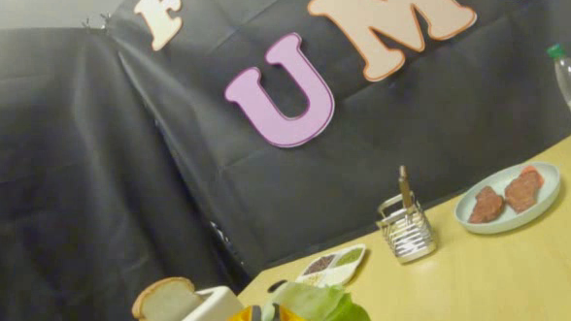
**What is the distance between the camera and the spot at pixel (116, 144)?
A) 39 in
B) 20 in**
A) 39 in

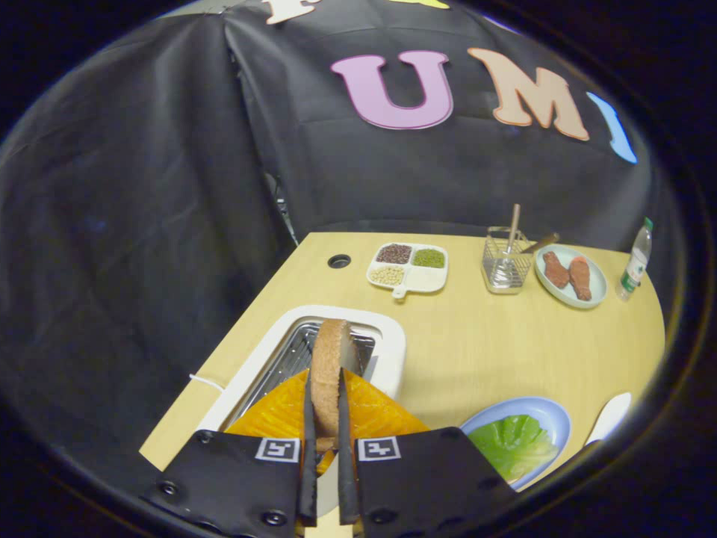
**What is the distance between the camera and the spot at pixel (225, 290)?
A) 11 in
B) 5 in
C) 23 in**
C) 23 in

